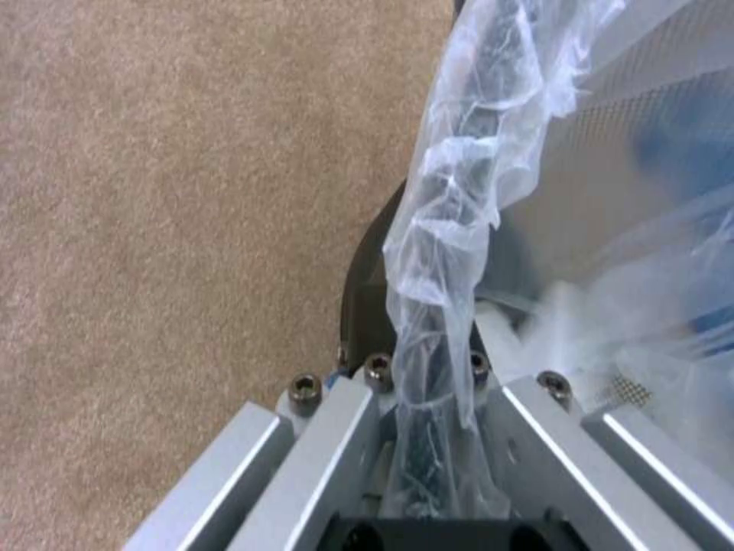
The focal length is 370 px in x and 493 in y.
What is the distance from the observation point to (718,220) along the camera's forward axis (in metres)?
0.188

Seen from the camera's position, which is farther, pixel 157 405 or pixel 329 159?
pixel 329 159

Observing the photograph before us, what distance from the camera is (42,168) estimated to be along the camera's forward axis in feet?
1.181

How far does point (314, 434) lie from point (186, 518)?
26mm

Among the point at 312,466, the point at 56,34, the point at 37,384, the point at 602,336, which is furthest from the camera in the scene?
the point at 56,34

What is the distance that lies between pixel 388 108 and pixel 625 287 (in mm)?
301

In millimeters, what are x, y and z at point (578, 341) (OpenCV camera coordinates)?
(143, 32, 249)

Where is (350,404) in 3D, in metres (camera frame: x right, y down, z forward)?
(-0.003, 0.022, 0.085)

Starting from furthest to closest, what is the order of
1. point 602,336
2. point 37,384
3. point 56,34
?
point 56,34 > point 37,384 > point 602,336

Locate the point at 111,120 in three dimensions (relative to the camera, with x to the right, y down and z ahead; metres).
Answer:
(-0.263, -0.122, 0.380)

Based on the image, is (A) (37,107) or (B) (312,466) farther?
(A) (37,107)

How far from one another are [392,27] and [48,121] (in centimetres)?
38.3

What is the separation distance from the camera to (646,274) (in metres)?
0.216

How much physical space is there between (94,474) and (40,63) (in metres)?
0.312

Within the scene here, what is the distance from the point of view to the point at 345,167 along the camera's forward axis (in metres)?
0.424

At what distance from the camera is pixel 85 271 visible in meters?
0.354

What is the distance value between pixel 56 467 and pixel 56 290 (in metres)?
0.121

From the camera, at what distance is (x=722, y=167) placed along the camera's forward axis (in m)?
0.175

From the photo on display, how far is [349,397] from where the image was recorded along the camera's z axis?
87 millimetres

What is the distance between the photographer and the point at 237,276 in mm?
382

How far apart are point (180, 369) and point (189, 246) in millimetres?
92

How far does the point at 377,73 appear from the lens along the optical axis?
0.451 meters

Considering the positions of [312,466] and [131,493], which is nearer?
[312,466]
